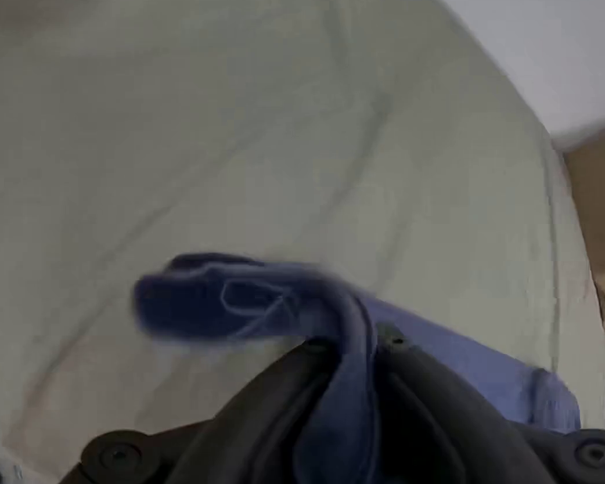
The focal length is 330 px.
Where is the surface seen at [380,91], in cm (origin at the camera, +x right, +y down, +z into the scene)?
(9.4, -18.7, 37.4)

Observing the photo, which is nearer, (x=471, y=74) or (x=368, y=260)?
(x=368, y=260)

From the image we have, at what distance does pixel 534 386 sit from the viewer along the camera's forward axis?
0.355m

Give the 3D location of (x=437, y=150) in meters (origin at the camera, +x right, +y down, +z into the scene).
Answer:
(0.182, -0.123, 0.408)

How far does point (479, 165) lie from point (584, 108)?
913 millimetres

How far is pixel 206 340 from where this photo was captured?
0.619 feet

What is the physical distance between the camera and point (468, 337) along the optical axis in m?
0.326

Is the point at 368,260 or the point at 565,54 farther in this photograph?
the point at 565,54

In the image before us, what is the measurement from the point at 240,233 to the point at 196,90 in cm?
12.0

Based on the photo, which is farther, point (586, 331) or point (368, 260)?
point (586, 331)

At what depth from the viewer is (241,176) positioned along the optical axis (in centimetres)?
24.2

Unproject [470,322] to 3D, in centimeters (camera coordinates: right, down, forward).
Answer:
(18.6, 9.8, 33.7)

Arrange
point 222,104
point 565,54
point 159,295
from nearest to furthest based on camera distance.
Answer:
point 159,295 → point 222,104 → point 565,54

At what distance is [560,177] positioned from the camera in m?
0.841

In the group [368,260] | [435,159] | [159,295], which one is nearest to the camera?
[159,295]

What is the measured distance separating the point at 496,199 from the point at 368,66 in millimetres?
295

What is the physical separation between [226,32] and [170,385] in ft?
0.963

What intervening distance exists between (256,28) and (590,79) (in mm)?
1186

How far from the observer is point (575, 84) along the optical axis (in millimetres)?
786

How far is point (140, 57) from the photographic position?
0.217 meters

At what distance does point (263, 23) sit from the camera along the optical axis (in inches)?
11.76

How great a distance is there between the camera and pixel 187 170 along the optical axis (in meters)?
0.220

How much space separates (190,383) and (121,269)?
0.076m
